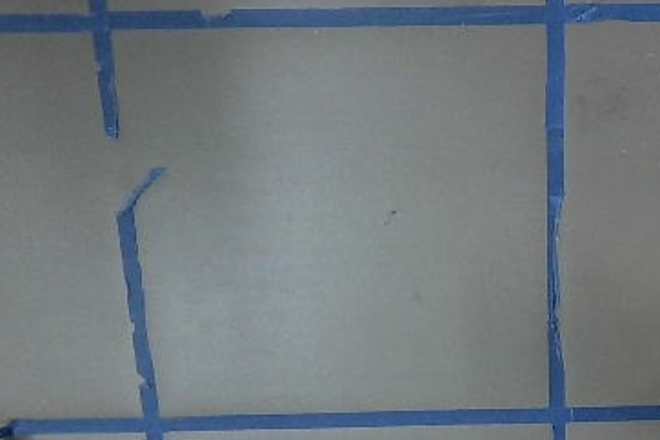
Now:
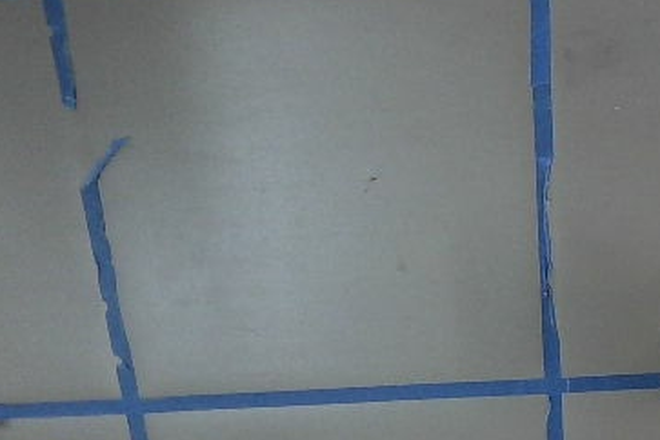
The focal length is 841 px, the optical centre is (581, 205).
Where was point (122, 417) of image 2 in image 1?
[142, 435]
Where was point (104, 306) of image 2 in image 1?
[132, 327]
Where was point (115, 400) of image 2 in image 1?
[136, 419]
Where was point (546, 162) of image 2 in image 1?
[557, 201]
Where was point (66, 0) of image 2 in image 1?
[114, 39]
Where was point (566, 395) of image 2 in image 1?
[569, 424]
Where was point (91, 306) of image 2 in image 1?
[120, 326]
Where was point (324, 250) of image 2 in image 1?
[344, 278]
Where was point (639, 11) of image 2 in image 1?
[647, 63]
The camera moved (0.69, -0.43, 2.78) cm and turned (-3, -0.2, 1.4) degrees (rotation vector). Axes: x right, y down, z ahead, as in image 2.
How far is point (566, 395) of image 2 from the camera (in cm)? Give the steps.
In image 1: (569, 424)
Lens distortion: small
Corrected for the turn = (569, 424) rotated by (3, 0.2, -1.4) degrees = (577, 378)
Shift in y = 378 − 395 = -17 px
Pixels from centre = 378 − 205 = 173 px
Depth = (focal length × move down − pixels from centre × move ahead) ÷ shift = (841 × (-0.43) − 173 × 2.78) ÷ (-17) = (-361.63 − 480.94) ÷ (-17) = -842.57 ÷ (-17) = 49.6 cm
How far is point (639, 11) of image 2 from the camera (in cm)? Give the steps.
In image 1: (647, 63)
Lens distortion: small
Corrected for the turn = (647, 63) rotated by (3, 0.2, -1.4) degrees = (647, 16)
Shift in x = 647 − 639 = 8 px, too small to triangulate
Depth by eye ≈ 43.6 cm
